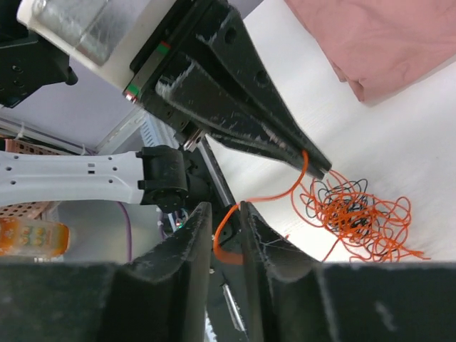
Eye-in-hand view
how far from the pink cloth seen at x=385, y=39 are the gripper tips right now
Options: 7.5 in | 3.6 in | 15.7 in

15.7 in

